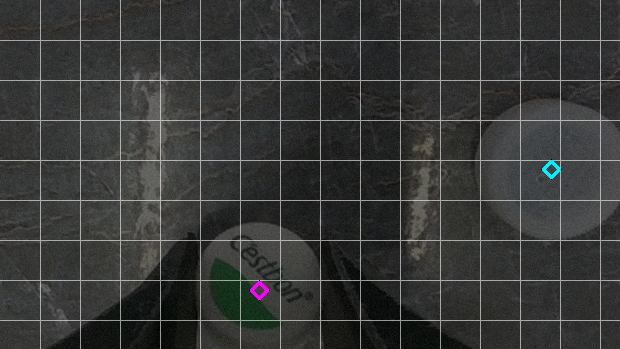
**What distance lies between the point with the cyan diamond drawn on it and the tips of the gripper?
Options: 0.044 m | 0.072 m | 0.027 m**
0.072 m

